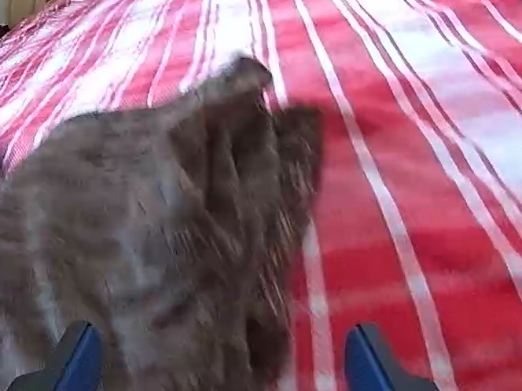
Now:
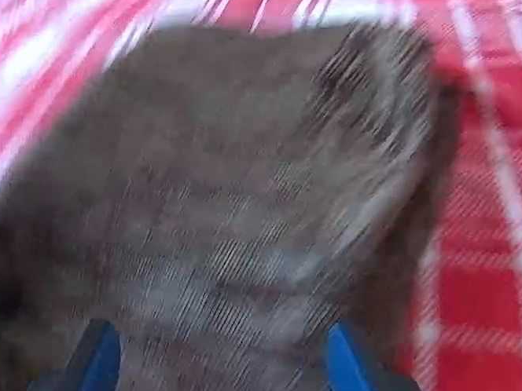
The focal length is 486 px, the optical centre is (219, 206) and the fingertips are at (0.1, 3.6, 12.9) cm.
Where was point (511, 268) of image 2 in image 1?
[384, 237]
